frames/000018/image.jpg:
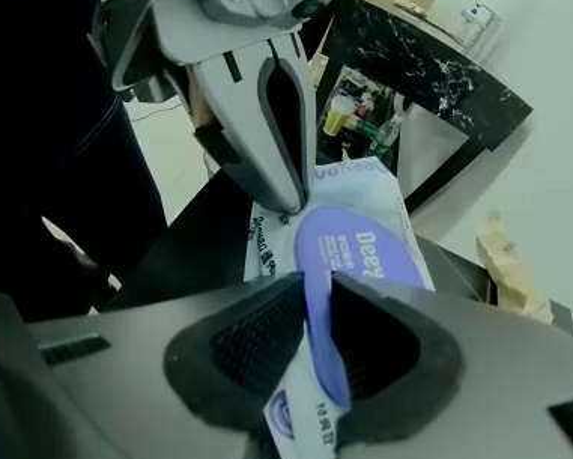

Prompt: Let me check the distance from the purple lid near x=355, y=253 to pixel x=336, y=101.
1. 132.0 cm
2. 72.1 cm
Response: 2

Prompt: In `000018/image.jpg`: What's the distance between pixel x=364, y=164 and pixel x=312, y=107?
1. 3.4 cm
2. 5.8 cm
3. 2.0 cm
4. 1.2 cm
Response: 2

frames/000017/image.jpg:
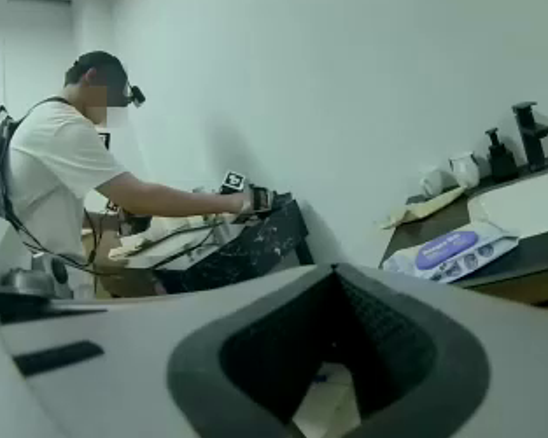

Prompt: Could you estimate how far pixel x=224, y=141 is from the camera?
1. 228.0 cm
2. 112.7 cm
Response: 2

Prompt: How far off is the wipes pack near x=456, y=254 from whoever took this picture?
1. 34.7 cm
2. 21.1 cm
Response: 1

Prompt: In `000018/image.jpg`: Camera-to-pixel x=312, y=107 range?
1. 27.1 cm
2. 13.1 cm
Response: 2

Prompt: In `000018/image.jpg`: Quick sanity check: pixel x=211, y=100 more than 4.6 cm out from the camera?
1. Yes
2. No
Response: 1

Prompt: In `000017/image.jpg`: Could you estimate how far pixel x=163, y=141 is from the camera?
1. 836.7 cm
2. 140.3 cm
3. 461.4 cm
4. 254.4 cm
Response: 2

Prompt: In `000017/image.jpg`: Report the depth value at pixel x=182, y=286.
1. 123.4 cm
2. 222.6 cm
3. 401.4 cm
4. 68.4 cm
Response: 4

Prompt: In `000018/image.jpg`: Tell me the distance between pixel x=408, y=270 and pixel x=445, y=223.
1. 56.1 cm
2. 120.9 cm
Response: 1

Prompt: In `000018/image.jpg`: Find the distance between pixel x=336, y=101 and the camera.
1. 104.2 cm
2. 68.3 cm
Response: 2

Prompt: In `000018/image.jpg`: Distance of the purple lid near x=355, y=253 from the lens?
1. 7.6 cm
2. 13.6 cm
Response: 2

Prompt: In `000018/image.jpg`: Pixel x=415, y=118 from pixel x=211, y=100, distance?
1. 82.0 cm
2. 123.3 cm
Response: 2

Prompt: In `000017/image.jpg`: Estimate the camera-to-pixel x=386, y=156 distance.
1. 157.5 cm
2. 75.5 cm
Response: 2

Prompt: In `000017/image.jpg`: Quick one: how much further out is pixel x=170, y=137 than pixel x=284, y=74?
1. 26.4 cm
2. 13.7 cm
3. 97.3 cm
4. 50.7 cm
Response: 4

